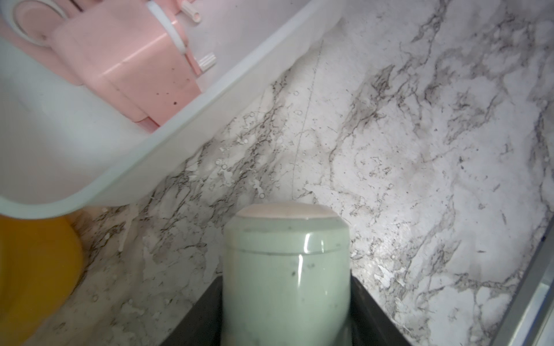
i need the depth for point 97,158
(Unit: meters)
Roughly 0.180 m.

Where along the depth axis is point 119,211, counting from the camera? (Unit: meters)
Roughly 0.177 m.

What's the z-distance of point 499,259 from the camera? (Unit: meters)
Roughly 0.176 m.

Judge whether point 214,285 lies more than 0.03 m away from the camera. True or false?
True.

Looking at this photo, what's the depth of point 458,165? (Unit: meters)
Roughly 0.194 m.

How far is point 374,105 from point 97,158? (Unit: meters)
Roughly 0.277 m.

